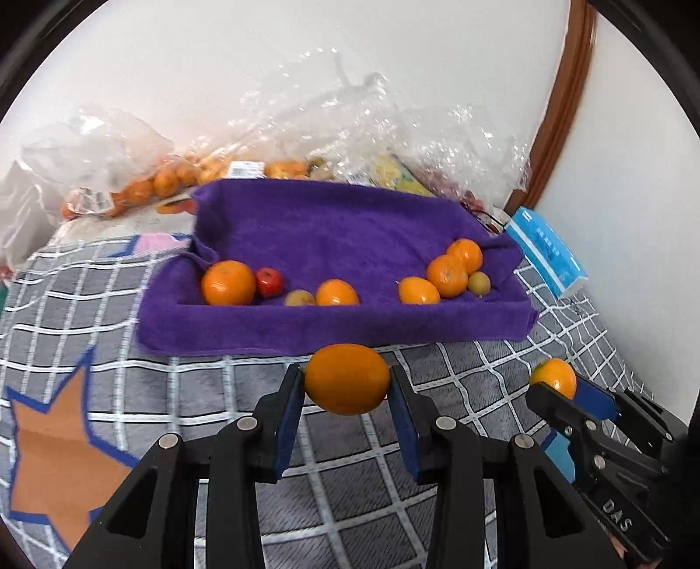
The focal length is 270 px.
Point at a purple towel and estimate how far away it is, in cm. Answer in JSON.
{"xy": [317, 232], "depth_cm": 28.6}
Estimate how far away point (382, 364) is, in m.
0.111
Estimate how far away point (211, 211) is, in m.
0.234
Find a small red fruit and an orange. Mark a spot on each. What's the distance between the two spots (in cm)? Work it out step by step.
Small red fruit: at (268, 279), depth ≈ 20.2 cm
Orange: at (346, 378), depth ≈ 10.3 cm
Gap in the image plane ≈ 7.7 cm
Depth gap = 20.2 − 10.3 = 9.9 cm
Total distance = √(gap in the image plane² + depth gap²) = √(7.7² + 9.9²) = 12.5 cm
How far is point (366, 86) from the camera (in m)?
0.330
